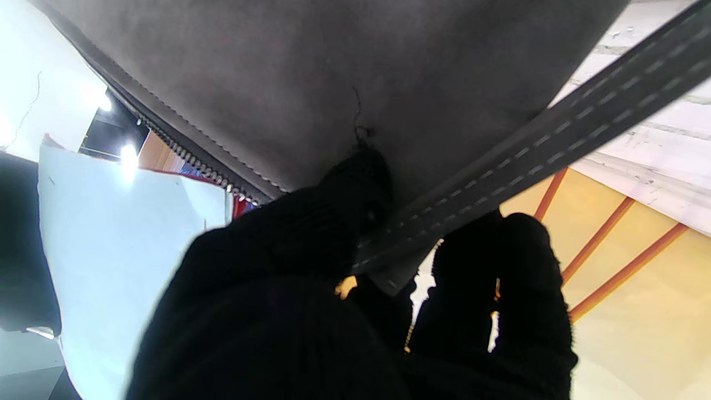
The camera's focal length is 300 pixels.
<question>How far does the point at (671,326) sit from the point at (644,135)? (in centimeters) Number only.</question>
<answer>25.3</answer>
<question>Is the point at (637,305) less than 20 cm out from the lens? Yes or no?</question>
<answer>No</answer>
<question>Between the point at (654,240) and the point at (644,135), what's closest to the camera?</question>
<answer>point at (644,135)</answer>
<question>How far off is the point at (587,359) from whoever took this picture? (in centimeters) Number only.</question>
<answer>37.1</answer>
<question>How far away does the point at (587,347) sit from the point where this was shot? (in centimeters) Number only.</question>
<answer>37.4</answer>
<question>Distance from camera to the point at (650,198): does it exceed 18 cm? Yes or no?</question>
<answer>Yes</answer>
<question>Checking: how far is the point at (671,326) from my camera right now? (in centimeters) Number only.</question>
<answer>34.9</answer>
